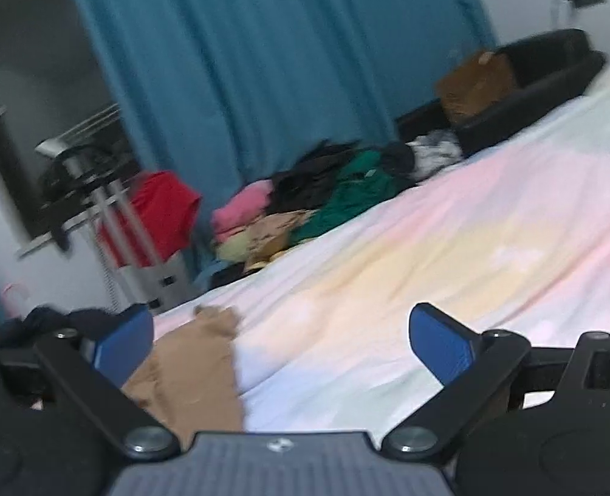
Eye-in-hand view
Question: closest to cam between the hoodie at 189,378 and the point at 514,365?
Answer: the point at 514,365

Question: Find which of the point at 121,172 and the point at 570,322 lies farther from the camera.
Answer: the point at 121,172

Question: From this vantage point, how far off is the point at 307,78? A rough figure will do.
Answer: 1.7 m

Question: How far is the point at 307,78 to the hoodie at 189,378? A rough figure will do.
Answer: 1.5 m

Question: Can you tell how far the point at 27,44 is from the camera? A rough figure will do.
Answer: 1.7 m

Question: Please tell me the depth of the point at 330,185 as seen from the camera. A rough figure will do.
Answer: 1.5 m

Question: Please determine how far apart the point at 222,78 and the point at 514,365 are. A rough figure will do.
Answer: 1.8 m

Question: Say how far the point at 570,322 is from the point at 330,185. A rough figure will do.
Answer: 1.2 m

